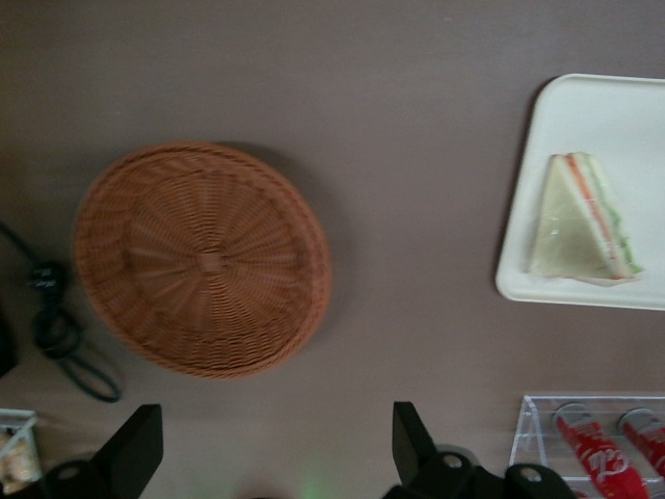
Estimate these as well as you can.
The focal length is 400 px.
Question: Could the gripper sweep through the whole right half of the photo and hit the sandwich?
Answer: Yes.

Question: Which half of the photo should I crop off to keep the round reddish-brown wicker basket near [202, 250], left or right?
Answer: Right.

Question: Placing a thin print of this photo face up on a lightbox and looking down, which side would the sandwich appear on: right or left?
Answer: Right.

